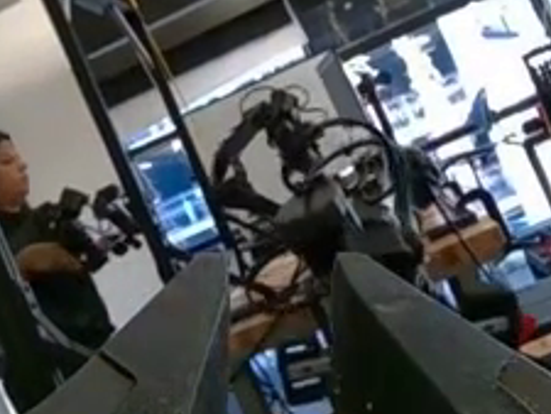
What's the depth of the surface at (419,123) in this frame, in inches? 146 in.
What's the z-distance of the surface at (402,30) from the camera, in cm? 370 cm, roughly.
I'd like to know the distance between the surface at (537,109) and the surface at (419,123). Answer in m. Somewhere around 0.52 m.
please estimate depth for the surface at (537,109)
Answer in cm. Maybe 365 cm.
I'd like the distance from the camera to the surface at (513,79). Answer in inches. It's about 145 in away.
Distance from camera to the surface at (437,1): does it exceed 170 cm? yes
